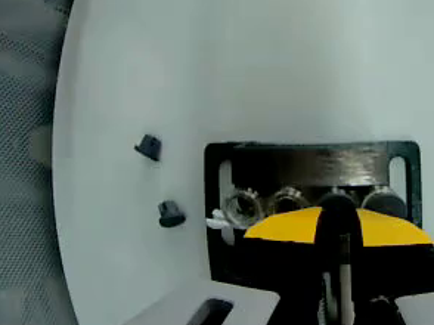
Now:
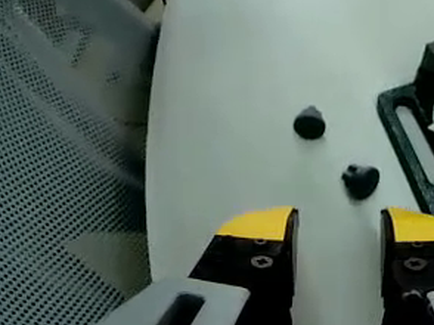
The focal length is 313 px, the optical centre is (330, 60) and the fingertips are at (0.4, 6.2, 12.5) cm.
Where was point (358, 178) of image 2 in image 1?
[165, 219]
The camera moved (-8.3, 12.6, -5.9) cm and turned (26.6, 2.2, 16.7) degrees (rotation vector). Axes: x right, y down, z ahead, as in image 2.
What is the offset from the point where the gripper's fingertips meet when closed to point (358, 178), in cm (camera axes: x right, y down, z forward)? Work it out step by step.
Same point in image 1: (165, 219)
Lens distortion: too large to triangulate
Depth ≈ 15.0 cm
Right of the camera ≈ 1.4 cm
Down from the camera ≈ 5.9 cm
Offset = (right, down, depth) − fingertips = (1.4, 5.9, 15.0) − (0.4, 6.2, 12.5) = (1.0, -0.3, 2.5) cm
Would closing now pinch that exact spot? no
